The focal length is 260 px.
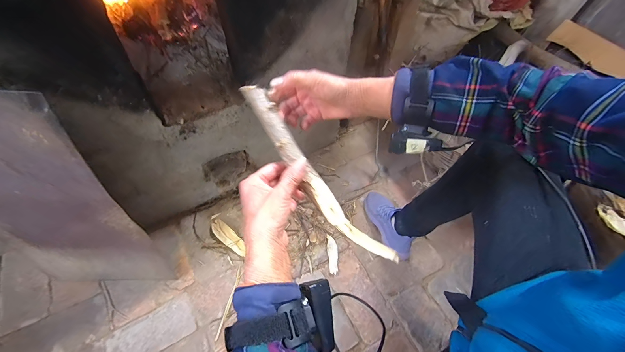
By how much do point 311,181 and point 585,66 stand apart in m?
1.145

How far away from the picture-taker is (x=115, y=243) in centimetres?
62.8

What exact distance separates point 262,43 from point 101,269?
723 mm

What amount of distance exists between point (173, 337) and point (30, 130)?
1.855 feet

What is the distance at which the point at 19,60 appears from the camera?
416 millimetres

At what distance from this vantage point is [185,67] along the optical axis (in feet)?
2.391

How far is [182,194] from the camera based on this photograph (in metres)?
0.827

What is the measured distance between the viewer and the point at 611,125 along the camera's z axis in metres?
0.218

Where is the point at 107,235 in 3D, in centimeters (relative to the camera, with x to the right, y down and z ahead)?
(-46.5, 13.4, 59.7)

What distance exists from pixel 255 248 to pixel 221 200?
0.662 metres

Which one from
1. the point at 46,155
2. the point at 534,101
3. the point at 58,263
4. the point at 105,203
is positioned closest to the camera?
the point at 534,101

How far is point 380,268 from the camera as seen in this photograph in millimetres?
799

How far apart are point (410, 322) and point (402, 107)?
0.636 metres

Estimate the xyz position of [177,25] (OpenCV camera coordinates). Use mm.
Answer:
(-373, -417, 731)

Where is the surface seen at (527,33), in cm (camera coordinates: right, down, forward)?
(84.8, -56.1, 104.1)

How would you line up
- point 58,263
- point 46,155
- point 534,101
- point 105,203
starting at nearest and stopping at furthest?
point 534,101 → point 46,155 → point 105,203 → point 58,263

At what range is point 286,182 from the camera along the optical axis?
1.007ft

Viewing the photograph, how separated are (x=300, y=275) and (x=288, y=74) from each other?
600 millimetres

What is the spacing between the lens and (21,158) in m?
0.418

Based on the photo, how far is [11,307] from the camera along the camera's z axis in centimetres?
70.5

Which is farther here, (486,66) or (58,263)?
(58,263)

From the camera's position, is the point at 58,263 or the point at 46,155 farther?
the point at 58,263

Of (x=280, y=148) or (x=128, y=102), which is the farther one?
(x=128, y=102)
